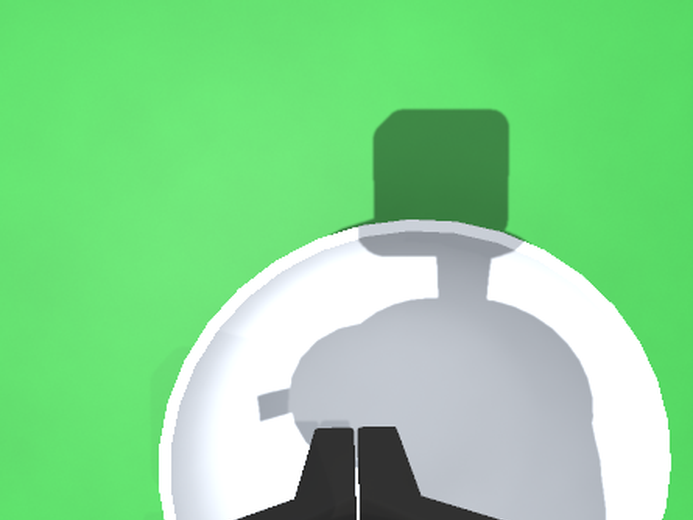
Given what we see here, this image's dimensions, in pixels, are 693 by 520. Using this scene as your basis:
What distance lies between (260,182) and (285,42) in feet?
0.15

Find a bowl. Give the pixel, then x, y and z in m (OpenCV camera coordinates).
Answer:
[441, 366], at (0.032, 0.037, 0.164)

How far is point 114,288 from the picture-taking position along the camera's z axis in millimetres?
163

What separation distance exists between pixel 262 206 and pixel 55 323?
82 millimetres

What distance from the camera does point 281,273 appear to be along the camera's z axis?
127mm

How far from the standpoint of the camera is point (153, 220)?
16.2 centimetres

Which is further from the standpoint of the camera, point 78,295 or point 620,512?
point 78,295

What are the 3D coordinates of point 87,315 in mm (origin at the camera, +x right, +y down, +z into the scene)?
(-89, 19, 164)

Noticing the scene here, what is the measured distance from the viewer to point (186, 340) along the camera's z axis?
165 mm

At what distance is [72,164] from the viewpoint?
16.0 centimetres

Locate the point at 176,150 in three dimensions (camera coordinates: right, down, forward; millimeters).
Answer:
(-57, -37, 160)

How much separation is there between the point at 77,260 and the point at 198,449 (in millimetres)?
77

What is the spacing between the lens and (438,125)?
161 mm

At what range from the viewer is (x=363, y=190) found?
162 mm

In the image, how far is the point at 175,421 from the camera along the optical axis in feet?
0.42

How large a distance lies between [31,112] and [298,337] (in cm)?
11.5
